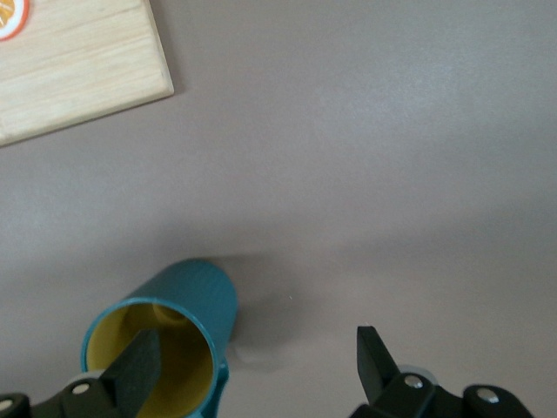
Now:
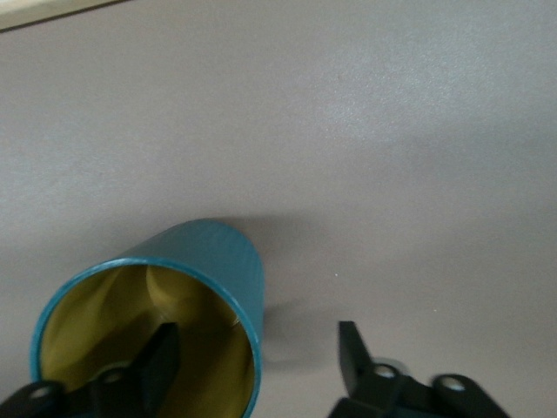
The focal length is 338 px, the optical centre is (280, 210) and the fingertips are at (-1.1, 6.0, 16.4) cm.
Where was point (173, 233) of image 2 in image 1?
[167, 275]
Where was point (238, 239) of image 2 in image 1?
[215, 275]
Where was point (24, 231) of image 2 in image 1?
[60, 258]
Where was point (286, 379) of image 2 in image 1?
[254, 376]
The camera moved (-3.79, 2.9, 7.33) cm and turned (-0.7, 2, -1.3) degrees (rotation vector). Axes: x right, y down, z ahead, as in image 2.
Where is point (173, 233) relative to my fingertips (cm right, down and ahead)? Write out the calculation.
In image 1: (167, 275)
Lens distortion: small
Without the rotation = (167, 275) rotated by (0.7, -2, 1.3) degrees = (153, 269)
Shift in y = 269 - 233 = 36 px
Pixels from centre = 269 - 210 = 59 px
Depth = (focal length * move down - pixels from centre * move ahead) / shift = (338 * 2.9 - 59 * 7.33) / 36 = (980.2 - 432.47) / 36 = 547.73 / 36 = 15.2 cm
Right of the camera = (x - centre x) * depth / focal length = (173 - 280) * 15.2 / 338 = -4.8 cm
Down from the camera = (y - centre y) * depth / focal length = (233 - 210) * 15.2 / 338 = 1.0 cm
From the fingertips = (right, down, depth) - fingertips = (-4.8, 1.0, 15.2) - (-1.1, 6.0, 16.4) = (-3.7, -5.0, -1.2) cm
Between the fingers? no
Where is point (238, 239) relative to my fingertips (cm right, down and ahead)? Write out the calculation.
In image 1: (215, 275)
Lens distortion: small
Without the rotation = (215, 275) rotated by (0.7, -2, 1.3) degrees = (201, 270)
Shift in x = 201 - 238 = -37 px
Pixels from centre = 201 - 280 = -79 px
Depth = (focal length * move right - pixels from centre * move ahead) / shift = (338 * (-3.79) - (-79) * 7.33) / (-37) = (-1281.02 - (-579.07)) / (-37) = -701.95 / (-37) = 19.0 cm
Right of the camera = (x - centre x) * depth / focal length = (238 - 280) * 19.0 / 338 = -2.4 cm
Down from the camera = (y - centre y) * depth / focal length = (239 - 210) * 19.0 / 338 = 1.6 cm
From the fingertips = (right, down, depth) - fingertips = (-2.4, 1.6, 19.0) - (-1.1, 6.0, 16.4) = (-1.3, -4.4, 2.6) cm
Between the fingers? no
